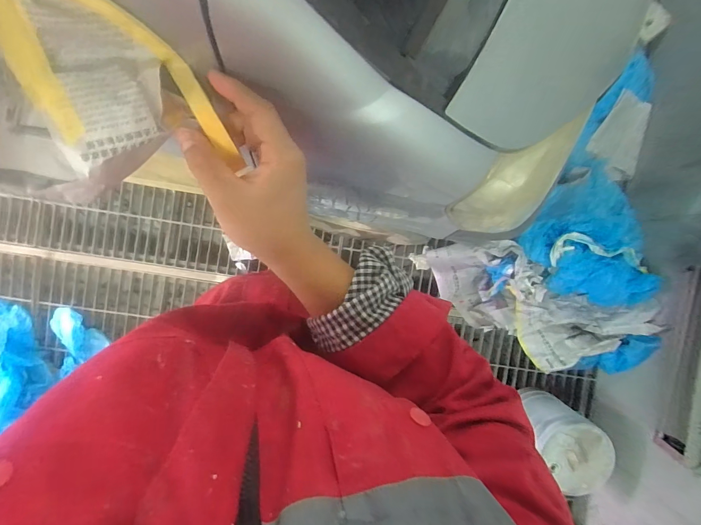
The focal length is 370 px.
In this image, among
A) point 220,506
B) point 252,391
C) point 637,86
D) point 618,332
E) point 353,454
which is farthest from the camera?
point 637,86

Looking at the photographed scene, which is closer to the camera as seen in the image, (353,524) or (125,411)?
(353,524)

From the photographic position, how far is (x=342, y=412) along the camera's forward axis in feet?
0.79

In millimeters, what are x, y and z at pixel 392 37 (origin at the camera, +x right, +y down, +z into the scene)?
(35, -187, 306)

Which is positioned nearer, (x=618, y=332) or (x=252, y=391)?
(x=252, y=391)

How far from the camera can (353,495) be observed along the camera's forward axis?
20.1 cm

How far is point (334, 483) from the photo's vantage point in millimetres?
205

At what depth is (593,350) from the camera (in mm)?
1346

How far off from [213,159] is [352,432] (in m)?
0.22

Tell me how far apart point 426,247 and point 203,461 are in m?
1.31

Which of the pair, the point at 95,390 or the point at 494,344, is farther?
the point at 494,344

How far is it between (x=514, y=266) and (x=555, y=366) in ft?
1.47

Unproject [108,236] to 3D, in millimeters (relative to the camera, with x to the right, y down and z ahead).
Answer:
(-938, -100, 1425)

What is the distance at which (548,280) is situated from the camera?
1.27 metres

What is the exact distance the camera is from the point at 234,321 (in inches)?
14.13

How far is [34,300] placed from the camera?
1382mm

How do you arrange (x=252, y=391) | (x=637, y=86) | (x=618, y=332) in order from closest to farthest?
(x=252, y=391) → (x=618, y=332) → (x=637, y=86)

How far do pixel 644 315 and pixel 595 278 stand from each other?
0.695 feet

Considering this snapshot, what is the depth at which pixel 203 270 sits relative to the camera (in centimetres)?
143.9

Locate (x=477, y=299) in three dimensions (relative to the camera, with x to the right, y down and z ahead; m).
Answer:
(0.501, 0.146, 1.450)

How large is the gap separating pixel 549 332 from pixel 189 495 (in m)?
1.46

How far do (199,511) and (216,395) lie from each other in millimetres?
69

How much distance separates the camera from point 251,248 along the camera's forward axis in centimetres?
30.5
